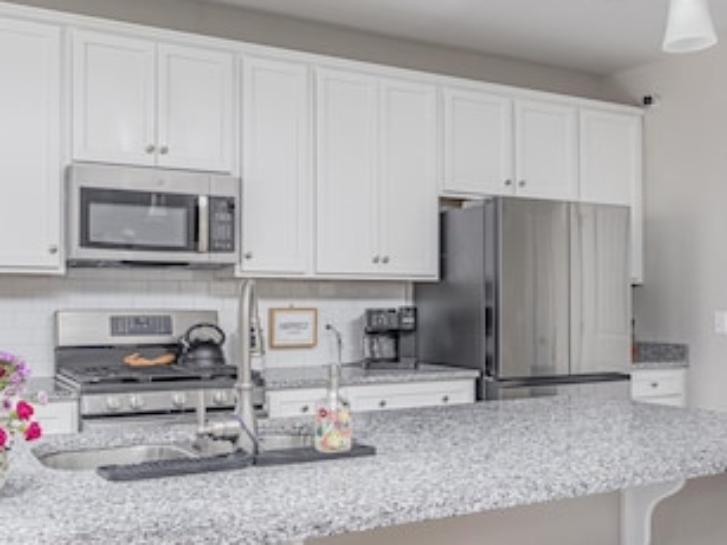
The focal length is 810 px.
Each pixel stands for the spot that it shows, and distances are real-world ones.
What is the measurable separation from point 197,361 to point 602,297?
2.09 meters

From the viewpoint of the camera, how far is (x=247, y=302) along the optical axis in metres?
1.68

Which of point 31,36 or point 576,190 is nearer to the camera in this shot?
point 31,36

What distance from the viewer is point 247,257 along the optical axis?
3711 millimetres

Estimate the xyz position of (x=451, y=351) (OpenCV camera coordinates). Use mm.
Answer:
(439, 404, 4160)

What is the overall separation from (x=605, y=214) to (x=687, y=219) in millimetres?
799

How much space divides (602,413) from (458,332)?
1844mm

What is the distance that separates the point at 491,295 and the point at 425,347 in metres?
0.60

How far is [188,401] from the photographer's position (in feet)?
10.6

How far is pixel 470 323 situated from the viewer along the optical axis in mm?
4045

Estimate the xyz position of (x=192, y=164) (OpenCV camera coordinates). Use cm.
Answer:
(-76, -48, 358)

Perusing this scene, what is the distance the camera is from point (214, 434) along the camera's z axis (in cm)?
168

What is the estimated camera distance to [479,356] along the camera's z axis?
3959mm

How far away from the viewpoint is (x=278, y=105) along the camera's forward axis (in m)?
3.82

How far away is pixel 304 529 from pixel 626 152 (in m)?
4.30

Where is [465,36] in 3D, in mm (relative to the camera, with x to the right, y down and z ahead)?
(560, -1308, 4584)

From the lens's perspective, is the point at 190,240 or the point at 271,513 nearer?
the point at 271,513

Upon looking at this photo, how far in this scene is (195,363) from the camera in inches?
144

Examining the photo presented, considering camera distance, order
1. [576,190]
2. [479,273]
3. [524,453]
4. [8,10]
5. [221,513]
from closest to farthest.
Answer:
[221,513] < [524,453] < [8,10] < [479,273] < [576,190]

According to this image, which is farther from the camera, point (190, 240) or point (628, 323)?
point (628, 323)

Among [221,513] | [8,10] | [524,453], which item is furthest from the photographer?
[8,10]

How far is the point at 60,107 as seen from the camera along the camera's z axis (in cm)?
331

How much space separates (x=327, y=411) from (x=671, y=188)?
387 cm
